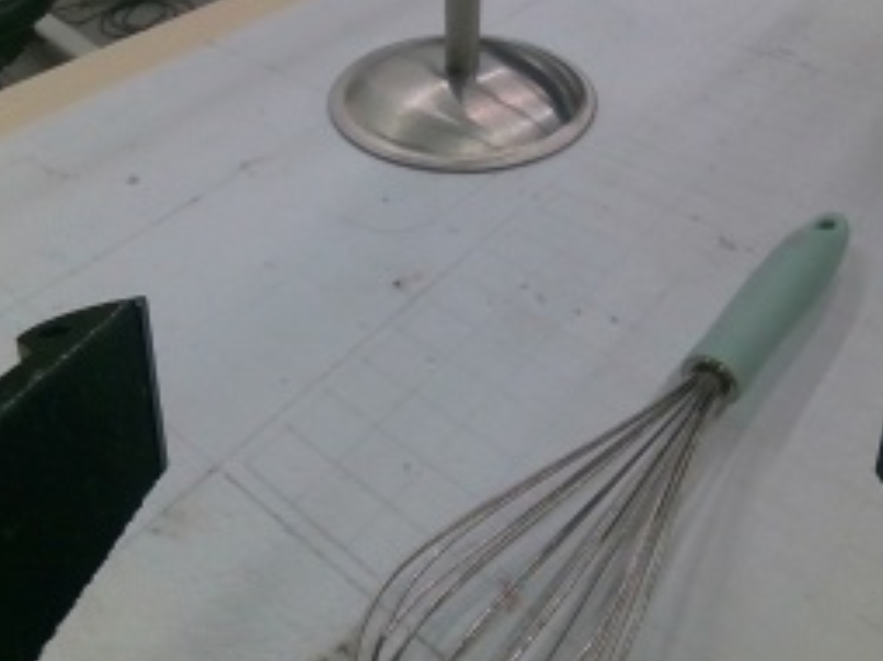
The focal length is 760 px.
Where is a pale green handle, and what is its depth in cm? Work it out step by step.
Location: (790, 280)
Endpoints: (751, 280), (797, 316)
Apparent size = √((797 − 751)² + (316 − 280)²) = 58 px
True size ≈ 2.1 cm
Depth = focal length × true size ÷ apparent size = 760 × 2.1 ÷ 58 = 27.5 cm
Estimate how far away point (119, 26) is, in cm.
195.8
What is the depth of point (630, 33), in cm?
48.5
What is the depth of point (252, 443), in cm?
26.2
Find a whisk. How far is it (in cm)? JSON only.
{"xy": [502, 614], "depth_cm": 21.8}
